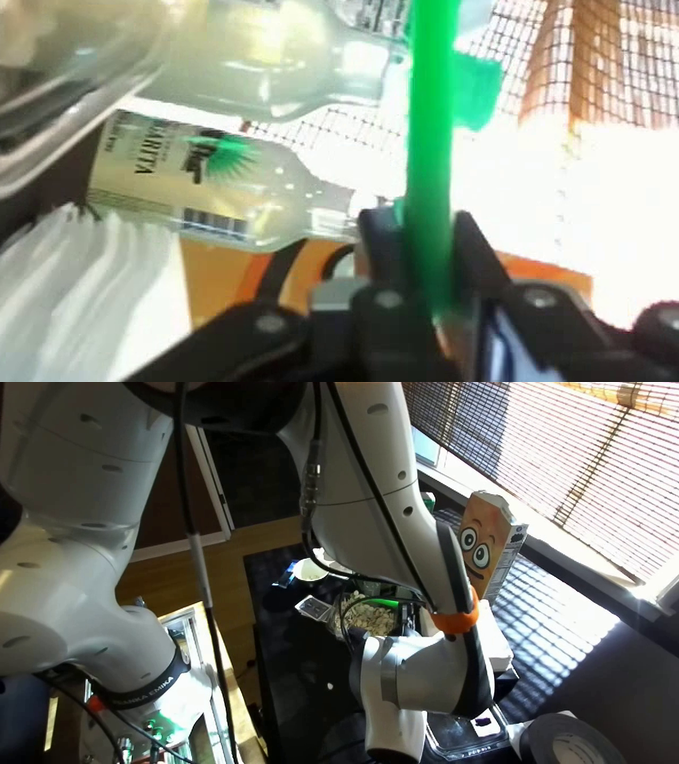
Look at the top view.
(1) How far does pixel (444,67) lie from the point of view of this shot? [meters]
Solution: 0.15 meters
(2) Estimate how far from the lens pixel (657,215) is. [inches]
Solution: 69 inches
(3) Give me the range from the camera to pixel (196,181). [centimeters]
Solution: 33 centimeters
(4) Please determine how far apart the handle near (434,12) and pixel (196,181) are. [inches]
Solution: 8 inches
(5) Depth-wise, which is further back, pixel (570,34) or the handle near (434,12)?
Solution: pixel (570,34)
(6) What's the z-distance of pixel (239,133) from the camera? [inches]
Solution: 14 inches
